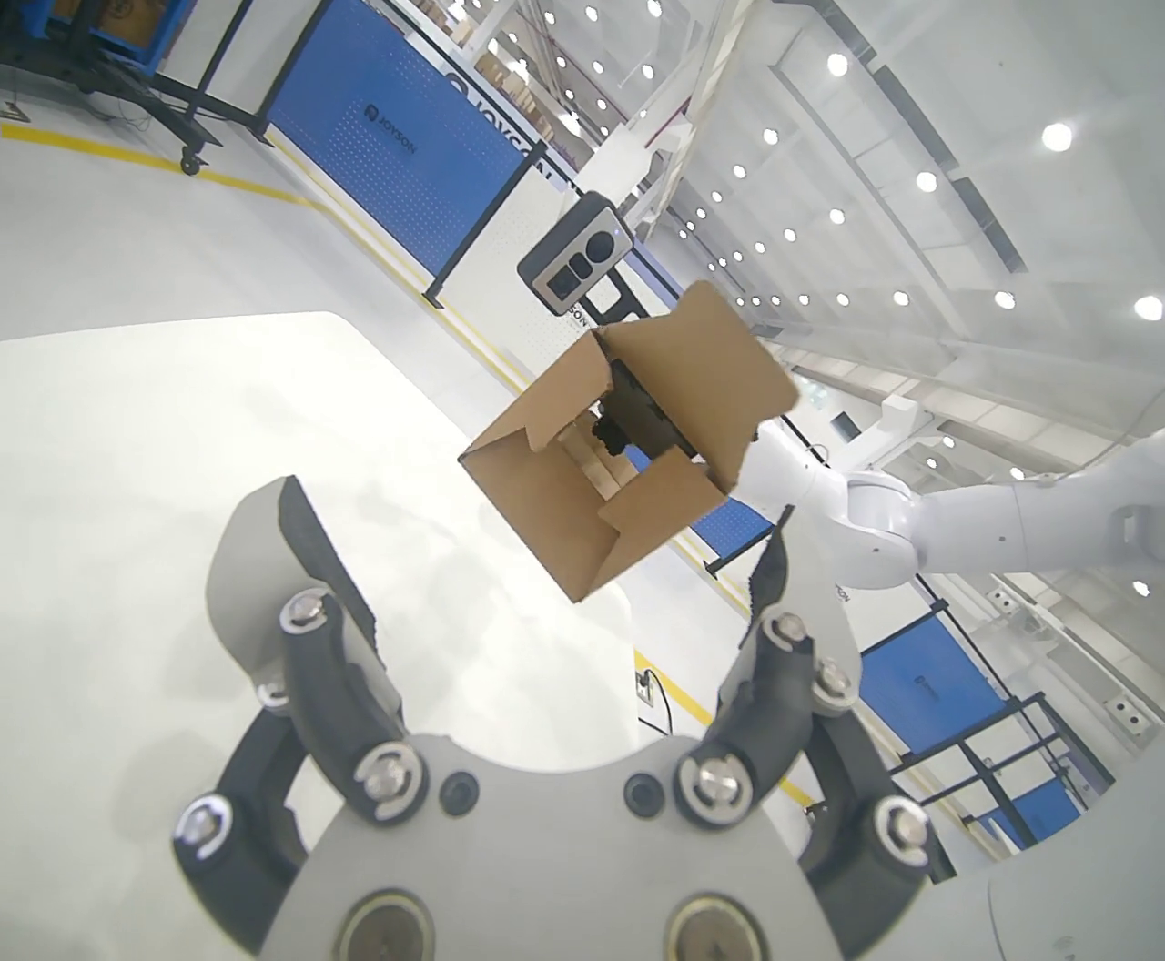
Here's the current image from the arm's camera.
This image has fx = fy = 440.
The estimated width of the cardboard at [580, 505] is 3 inches.
